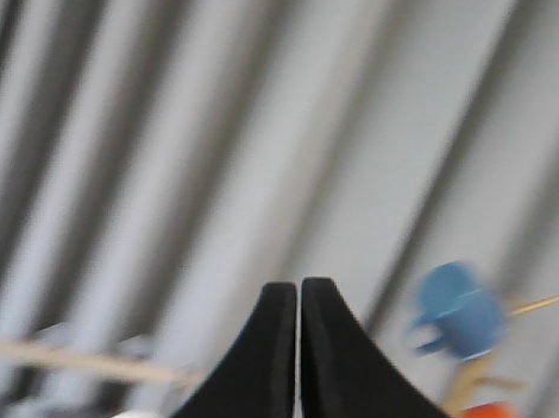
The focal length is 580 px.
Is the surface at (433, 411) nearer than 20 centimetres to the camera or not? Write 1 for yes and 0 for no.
1

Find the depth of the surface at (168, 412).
66.7 centimetres

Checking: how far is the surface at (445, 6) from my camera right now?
58.4 centimetres

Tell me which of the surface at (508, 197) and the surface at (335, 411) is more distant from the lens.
the surface at (508, 197)

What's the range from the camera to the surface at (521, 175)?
65.9 centimetres

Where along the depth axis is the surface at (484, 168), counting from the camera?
65.1 centimetres

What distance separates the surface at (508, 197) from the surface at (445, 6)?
23.3 centimetres

